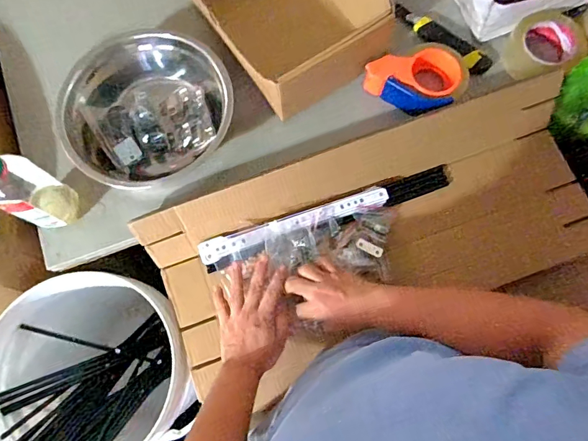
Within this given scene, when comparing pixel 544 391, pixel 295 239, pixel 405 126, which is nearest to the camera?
pixel 544 391

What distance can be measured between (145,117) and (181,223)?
17.8cm

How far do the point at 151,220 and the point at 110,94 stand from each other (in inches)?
8.57

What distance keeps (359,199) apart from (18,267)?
20.84 inches

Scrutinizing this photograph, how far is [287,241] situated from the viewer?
628mm

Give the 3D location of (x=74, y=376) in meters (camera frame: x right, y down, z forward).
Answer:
(-0.393, 0.278, 0.748)

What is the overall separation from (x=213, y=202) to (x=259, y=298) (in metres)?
0.16

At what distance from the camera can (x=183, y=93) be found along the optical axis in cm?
67.3

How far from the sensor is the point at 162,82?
2.197 ft

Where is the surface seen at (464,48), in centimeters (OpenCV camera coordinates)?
(28.7, -29.0, 71.5)

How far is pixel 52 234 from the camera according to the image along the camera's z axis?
2.082 feet

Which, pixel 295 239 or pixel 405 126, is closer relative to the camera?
pixel 295 239

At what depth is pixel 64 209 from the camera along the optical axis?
622mm

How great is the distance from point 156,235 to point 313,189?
251mm

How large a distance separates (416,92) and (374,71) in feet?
0.24

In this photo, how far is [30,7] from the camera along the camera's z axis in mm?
749

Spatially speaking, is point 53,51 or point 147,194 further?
point 53,51

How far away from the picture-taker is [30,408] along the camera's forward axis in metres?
0.70

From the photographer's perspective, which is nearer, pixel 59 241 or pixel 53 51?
pixel 59 241

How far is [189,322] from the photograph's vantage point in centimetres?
65.5

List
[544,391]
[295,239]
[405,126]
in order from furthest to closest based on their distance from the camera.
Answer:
[405,126] > [295,239] > [544,391]

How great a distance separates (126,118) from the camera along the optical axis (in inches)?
25.01

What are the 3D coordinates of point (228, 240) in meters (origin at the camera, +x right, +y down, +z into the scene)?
(-0.101, 0.031, 0.646)
